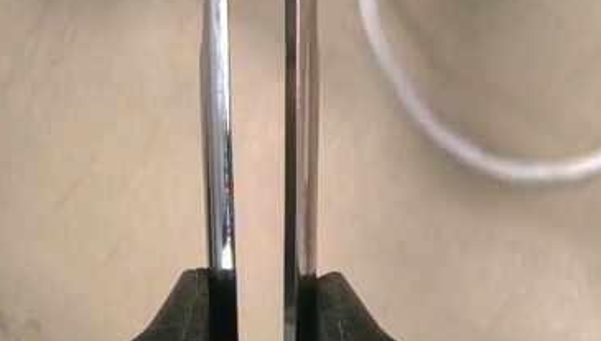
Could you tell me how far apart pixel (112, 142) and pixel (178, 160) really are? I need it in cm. Just about 2.7 cm.
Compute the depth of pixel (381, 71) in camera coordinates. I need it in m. It's roughly 0.199 m from the lens.
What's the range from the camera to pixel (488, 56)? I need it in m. Looks like 0.186 m.
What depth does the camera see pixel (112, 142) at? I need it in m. The camera is 0.242 m from pixel (112, 142).
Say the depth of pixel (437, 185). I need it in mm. The camera is 200 mm from pixel (437, 185).
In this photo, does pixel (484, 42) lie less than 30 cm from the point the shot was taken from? Yes.
